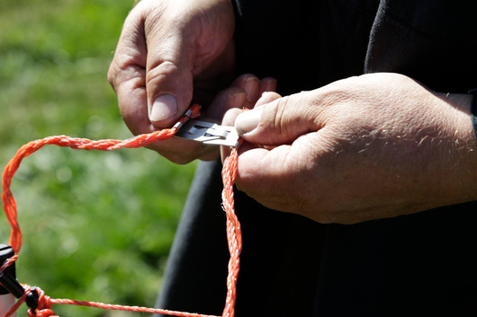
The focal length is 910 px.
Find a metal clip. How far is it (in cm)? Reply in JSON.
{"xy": [209, 133], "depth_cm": 51.6}
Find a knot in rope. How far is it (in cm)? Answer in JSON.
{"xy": [38, 303], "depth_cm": 44.2}
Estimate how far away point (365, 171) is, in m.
0.454
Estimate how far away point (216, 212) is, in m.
0.610
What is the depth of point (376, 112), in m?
0.454
